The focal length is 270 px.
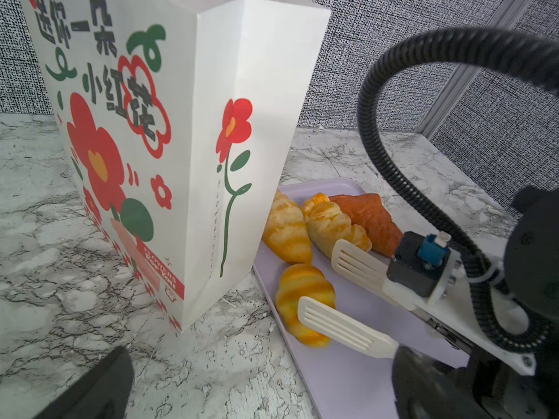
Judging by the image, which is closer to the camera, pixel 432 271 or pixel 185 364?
pixel 432 271

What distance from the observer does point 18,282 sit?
251mm

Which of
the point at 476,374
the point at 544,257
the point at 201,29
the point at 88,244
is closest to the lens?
the point at 201,29

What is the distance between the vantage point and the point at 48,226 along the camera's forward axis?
299mm

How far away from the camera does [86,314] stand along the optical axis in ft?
0.829

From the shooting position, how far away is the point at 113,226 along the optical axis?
257mm

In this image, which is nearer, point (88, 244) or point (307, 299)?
point (307, 299)

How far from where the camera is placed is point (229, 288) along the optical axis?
0.313 meters

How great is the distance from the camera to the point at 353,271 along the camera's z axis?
0.308 metres

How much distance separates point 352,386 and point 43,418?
292mm

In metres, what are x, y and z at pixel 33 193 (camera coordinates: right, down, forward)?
(-0.321, -0.020, 0.320)

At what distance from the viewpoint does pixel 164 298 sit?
0.252 m

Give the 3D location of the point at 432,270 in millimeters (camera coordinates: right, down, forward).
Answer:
(101, 38, 187)

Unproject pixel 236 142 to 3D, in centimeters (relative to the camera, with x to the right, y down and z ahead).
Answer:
(-3.0, -4.3, 18.3)

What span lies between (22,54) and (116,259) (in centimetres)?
36.6

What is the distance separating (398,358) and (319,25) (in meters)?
0.163

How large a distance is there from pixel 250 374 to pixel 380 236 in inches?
10.15

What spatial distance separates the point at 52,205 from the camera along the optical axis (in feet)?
1.041

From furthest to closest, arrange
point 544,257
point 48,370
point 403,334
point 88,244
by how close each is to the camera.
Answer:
point 403,334 > point 88,244 > point 48,370 > point 544,257

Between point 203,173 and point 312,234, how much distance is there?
259 mm

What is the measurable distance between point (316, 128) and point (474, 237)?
384mm

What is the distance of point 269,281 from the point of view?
0.337 m

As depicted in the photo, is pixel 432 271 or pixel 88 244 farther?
pixel 88 244
